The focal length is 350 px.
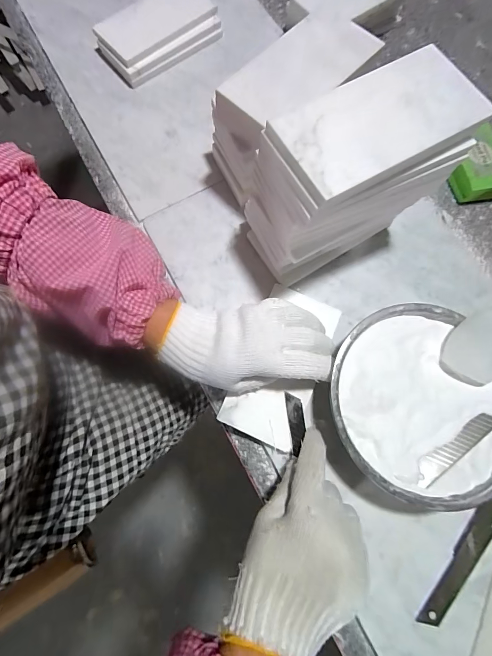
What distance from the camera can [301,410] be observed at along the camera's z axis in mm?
340

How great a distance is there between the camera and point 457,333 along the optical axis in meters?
0.33

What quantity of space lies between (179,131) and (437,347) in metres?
0.38

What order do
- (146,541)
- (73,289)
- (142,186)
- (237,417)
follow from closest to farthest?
(73,289)
(237,417)
(142,186)
(146,541)

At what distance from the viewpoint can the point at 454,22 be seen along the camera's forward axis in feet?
1.63

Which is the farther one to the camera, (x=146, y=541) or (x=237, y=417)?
(x=146, y=541)

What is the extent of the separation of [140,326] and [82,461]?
16.8 cm

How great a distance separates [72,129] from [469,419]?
21.57 inches

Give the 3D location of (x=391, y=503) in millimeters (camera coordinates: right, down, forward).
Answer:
(131, 156, 347)

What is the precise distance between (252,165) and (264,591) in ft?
1.14

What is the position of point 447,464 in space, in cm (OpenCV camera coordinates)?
(16.8, 11.1, 31.9)

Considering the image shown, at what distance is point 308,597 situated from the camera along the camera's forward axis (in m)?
0.26

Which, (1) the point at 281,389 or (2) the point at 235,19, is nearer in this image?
(1) the point at 281,389

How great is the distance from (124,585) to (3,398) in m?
1.12

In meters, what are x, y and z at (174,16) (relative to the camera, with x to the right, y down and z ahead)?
(-0.096, -0.414, 0.414)

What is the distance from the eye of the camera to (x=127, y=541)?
110.9 centimetres

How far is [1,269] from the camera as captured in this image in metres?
0.26

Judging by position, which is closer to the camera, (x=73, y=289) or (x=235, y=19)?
(x=73, y=289)

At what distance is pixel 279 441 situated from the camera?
34.2 centimetres

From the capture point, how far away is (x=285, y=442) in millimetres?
341

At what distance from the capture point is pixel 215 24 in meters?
0.43

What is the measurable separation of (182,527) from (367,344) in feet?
3.33

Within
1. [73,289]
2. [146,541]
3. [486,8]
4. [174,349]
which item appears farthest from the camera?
[146,541]
